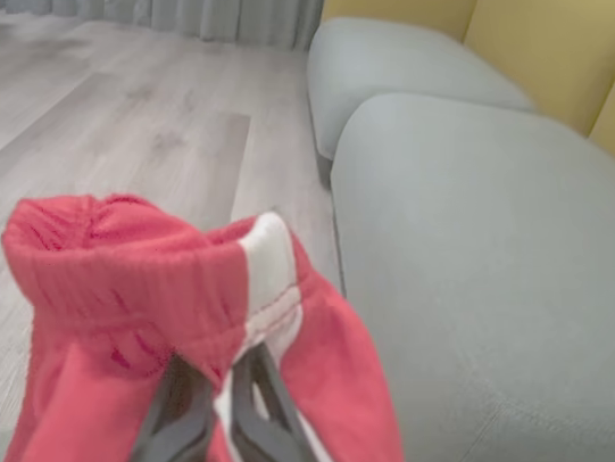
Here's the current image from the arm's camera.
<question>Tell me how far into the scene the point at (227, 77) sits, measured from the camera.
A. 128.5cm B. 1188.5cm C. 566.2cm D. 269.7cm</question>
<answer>D</answer>
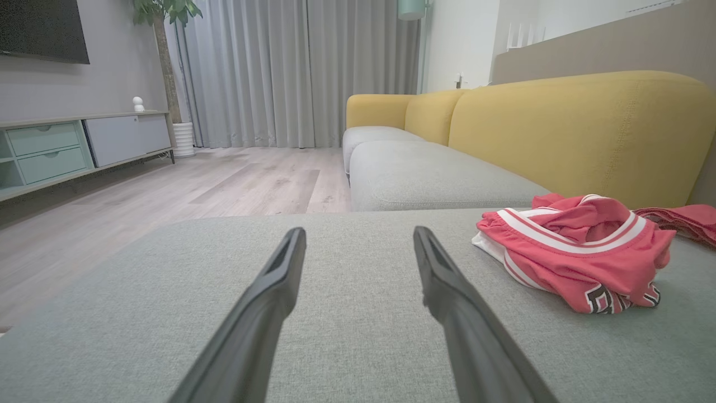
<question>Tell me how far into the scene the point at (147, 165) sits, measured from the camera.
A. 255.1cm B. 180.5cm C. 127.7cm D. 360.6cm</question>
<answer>A</answer>
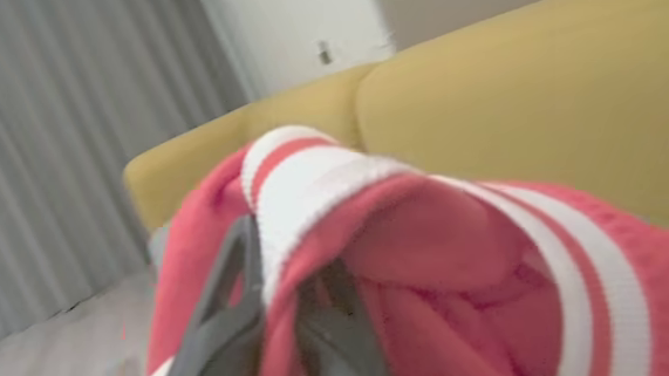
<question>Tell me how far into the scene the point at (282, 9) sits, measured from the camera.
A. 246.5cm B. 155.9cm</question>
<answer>A</answer>
